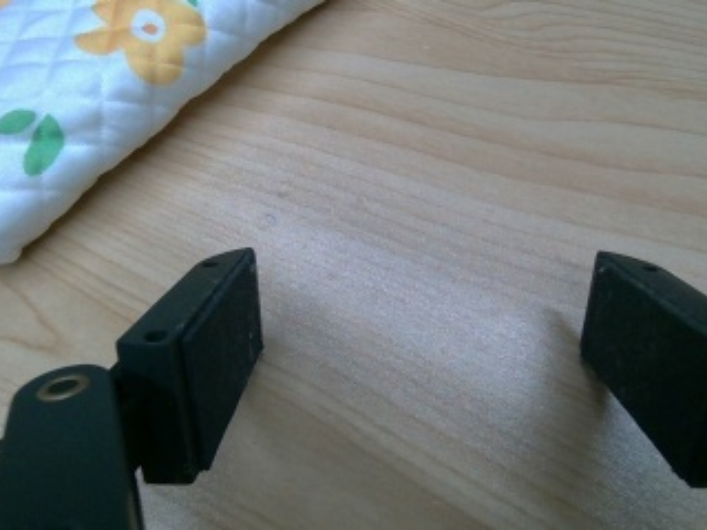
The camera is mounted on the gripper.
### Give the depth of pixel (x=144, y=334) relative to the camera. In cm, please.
About 6.2 cm.

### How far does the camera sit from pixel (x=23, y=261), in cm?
About 11.8 cm.

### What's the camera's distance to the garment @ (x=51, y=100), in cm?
About 11.1 cm.

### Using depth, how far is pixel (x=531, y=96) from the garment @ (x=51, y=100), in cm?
About 12.1 cm.

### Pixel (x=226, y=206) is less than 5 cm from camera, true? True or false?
False.

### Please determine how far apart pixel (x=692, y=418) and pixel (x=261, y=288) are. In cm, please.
About 8.4 cm.

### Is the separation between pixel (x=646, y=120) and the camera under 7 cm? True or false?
False.

